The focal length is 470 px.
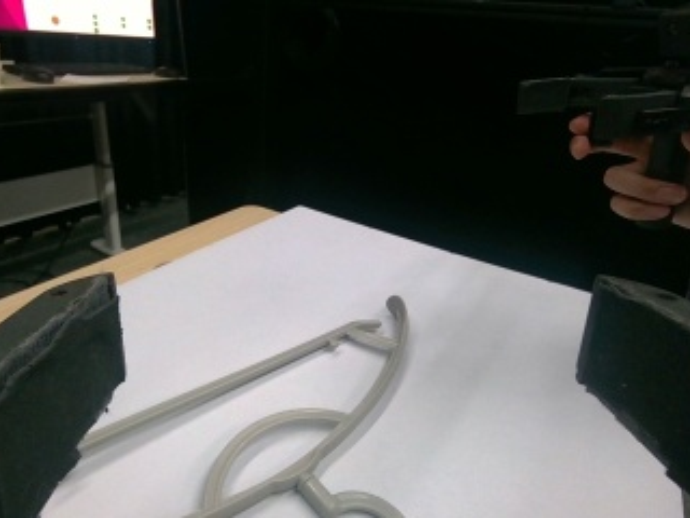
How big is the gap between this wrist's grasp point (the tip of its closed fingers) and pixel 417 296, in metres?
0.43

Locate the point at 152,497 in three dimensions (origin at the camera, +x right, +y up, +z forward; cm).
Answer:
(-11.8, -14.6, 27.5)

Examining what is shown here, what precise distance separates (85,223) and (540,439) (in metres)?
2.36

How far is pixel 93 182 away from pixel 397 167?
128.2 cm

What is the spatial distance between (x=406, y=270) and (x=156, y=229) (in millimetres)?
1959

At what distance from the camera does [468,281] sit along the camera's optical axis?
0.58 metres

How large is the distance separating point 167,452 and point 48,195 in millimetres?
1742

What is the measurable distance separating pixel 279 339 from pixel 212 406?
0.329 feet

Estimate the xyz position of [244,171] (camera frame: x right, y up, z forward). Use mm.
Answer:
(-343, 298, 1567)

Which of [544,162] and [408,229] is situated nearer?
[544,162]

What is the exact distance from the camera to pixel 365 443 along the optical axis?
33.7 centimetres

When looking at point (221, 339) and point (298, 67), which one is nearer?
point (221, 339)

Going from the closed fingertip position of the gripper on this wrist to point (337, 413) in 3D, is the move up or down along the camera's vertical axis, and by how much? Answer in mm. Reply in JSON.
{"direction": "down", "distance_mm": 109}

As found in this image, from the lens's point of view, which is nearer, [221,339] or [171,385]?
[171,385]

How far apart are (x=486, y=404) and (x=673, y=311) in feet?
1.11

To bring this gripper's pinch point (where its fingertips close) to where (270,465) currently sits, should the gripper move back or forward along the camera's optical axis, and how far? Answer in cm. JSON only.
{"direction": "forward", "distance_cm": 19.5}

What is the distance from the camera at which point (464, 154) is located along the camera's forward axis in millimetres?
1138

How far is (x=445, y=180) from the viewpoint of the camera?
1181mm

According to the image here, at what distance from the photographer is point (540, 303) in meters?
0.56

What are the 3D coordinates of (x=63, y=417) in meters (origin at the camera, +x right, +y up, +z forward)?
(-0.041, -0.023, 0.064)

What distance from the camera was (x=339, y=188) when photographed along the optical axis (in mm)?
1367

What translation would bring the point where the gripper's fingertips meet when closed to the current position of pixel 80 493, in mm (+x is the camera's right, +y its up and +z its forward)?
(-163, -137, 158)

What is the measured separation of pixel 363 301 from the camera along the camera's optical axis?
510 mm

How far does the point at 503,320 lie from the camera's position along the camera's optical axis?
0.51m

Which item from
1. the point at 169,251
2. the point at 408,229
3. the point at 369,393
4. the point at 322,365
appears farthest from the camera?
the point at 408,229

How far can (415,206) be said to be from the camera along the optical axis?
124.5 cm

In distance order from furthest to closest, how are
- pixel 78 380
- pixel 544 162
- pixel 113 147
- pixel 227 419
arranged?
1. pixel 113 147
2. pixel 544 162
3. pixel 227 419
4. pixel 78 380
